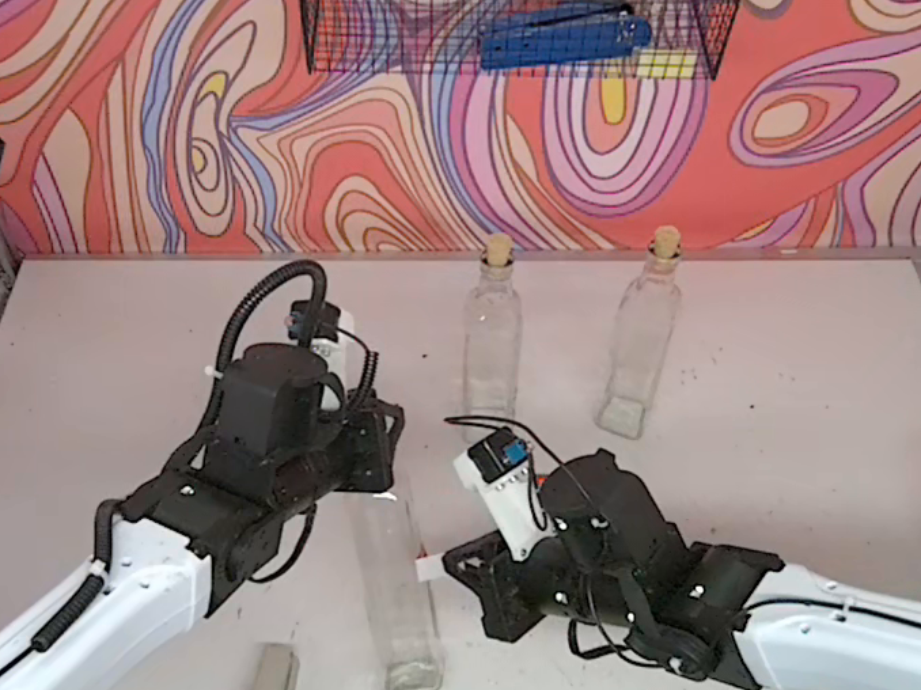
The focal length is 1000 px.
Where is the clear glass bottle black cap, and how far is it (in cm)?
(381, 542), 83.0 cm
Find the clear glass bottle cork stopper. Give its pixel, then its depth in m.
(492, 294), 0.902 m
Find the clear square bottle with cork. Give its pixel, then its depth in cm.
(647, 333), 93.9 cm
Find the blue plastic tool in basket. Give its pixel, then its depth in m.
(598, 33), 0.916 m
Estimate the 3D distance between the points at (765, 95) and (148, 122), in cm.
68.7
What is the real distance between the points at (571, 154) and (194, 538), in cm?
74.3
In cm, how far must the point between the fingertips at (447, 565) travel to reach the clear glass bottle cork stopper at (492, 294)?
24.6
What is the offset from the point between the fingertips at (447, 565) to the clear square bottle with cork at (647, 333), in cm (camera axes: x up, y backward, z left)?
19.5, -11.3, -18.9
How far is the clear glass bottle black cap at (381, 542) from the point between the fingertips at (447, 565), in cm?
5.9
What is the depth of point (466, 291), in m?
0.924
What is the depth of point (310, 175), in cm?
117.6
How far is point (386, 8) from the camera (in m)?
1.030
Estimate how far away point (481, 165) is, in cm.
116.9
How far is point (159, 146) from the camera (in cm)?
114.2
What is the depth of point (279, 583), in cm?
71.3
